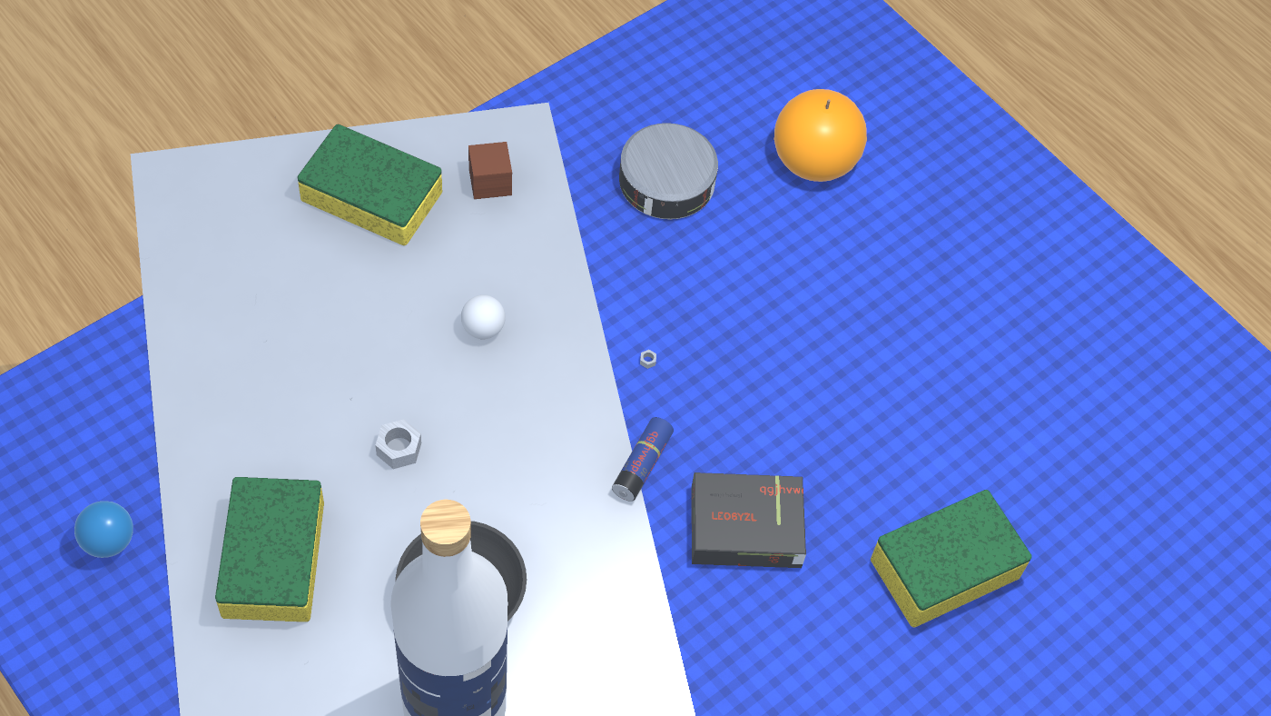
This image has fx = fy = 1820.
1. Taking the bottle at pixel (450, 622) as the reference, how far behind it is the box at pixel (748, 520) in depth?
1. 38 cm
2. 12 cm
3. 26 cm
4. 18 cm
3.
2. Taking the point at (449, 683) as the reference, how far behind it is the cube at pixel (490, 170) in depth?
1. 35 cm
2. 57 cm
1.
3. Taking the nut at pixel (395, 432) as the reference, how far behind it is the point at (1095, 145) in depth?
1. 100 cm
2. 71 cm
1.
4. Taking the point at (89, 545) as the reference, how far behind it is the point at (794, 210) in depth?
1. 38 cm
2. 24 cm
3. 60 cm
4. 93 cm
2.
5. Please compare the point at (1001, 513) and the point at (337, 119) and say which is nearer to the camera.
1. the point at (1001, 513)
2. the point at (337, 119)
1.
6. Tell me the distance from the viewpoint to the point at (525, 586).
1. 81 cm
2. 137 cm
2.
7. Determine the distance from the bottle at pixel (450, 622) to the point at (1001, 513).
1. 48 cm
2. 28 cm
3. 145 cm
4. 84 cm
1.
